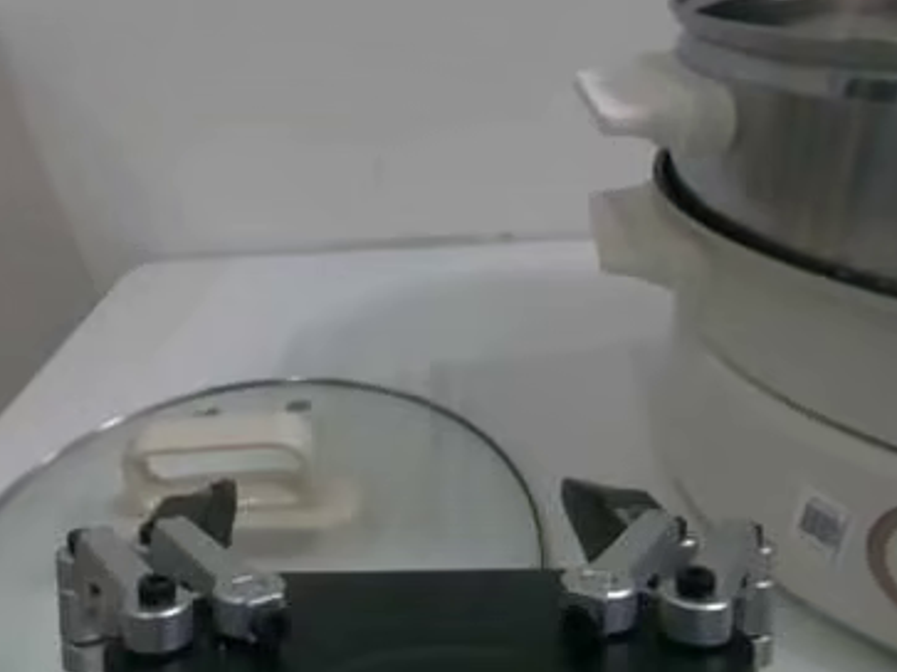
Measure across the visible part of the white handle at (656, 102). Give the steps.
Physical size ≈ 5.2 cm
Endpoints: (584, 102), (732, 102)
Size in the image = 732 - 584 = 148 px
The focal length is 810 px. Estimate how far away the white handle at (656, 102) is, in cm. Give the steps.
Depth = focal length * physical size / size in the image = 810 * 5.2 / 148 = 28.5 cm
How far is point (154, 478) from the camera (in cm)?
36.0
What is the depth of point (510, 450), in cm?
43.2
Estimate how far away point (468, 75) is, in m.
0.633
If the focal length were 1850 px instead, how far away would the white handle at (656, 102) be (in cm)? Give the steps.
Depth = focal length * physical size / size in the image = 1850 * 5.2 / 148 = 65.0 cm
